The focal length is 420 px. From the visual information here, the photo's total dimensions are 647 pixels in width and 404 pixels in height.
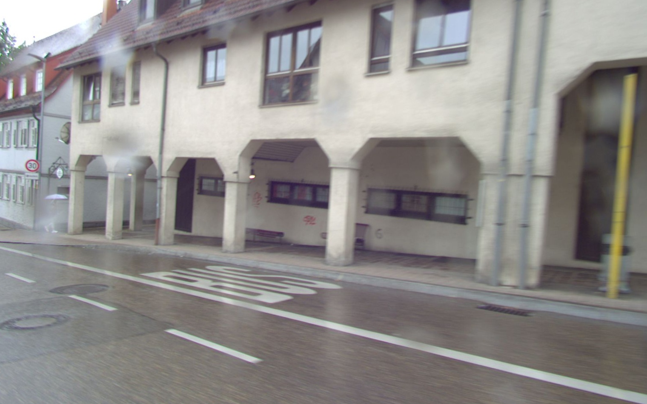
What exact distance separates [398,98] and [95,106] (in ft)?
44.9

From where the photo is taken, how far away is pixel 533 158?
7477 mm

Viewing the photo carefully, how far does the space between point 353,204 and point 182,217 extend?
1043 cm

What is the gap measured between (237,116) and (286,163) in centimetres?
329

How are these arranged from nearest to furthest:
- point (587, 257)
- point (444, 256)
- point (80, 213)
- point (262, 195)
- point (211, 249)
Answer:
1. point (587, 257)
2. point (444, 256)
3. point (211, 249)
4. point (262, 195)
5. point (80, 213)

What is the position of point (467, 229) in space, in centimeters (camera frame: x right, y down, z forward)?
(363, 67, 1115)

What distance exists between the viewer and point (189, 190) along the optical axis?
1768cm

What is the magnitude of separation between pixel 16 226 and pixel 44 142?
5.41m

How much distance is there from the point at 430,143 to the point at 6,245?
16.2m

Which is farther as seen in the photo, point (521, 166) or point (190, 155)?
point (190, 155)

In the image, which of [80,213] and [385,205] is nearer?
[385,205]

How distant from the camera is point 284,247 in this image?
1402 centimetres

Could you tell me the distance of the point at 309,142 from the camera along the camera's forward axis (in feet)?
40.6

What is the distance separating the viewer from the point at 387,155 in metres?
12.4

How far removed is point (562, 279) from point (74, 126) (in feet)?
60.8

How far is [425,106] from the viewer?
8.62 m

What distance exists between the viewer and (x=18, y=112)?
20.6m

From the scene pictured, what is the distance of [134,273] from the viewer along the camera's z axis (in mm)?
20217

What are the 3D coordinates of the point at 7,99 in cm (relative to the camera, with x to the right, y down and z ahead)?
(-1941, -611, 2442)

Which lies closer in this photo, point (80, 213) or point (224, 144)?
point (224, 144)

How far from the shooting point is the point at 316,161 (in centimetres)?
1387

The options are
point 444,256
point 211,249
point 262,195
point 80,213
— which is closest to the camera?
point 444,256

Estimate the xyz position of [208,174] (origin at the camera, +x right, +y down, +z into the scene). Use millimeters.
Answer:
(-4692, -1076, 17002)
